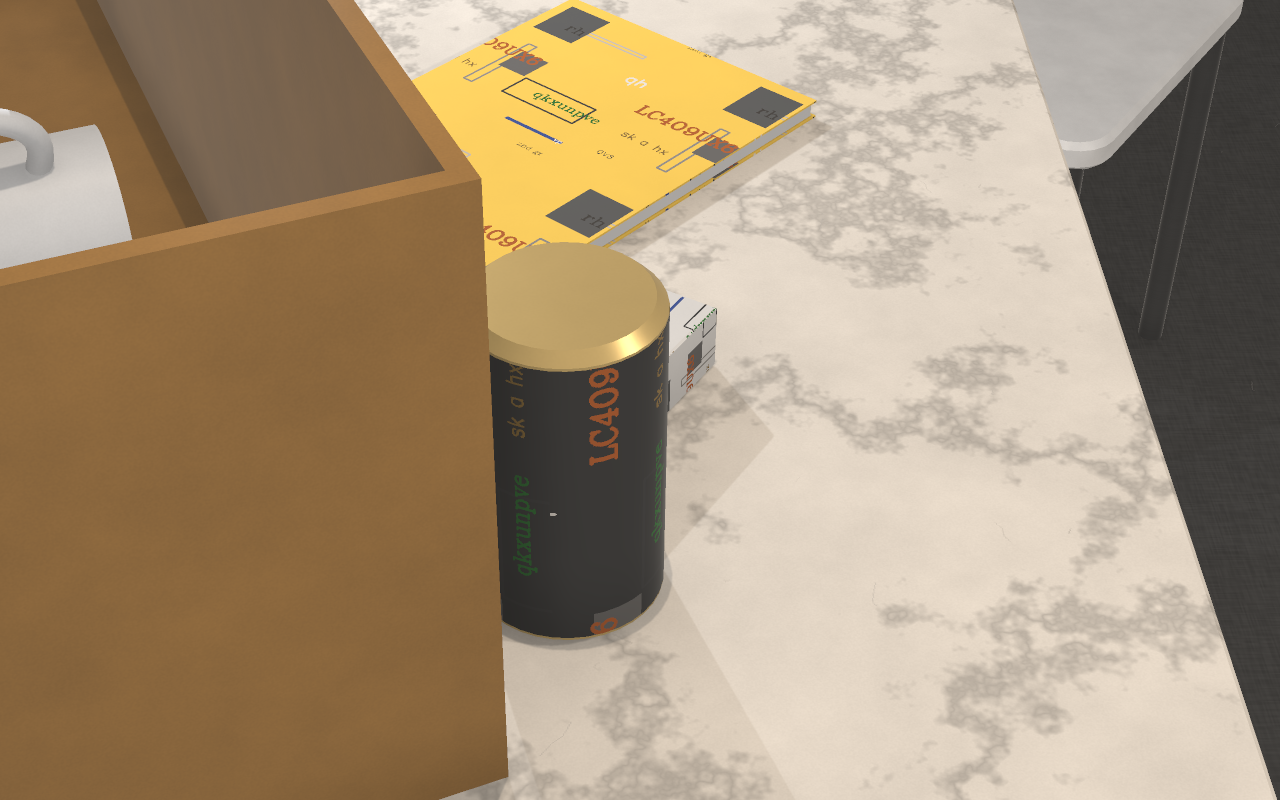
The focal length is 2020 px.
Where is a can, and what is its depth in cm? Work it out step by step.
Position in the image: (578, 436)
Edge pixels: (575, 242), (593, 636)
Apparent size = √((593 - 575)² + (636 - 242)²) = 394 px
Physical size ≈ 13.2 cm
Depth = focal length · physical size / apparent size = 2020 · 13.2 / 394 = 67.7 cm
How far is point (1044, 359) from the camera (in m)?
0.804
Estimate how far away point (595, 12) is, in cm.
101.2
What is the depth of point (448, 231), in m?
0.500
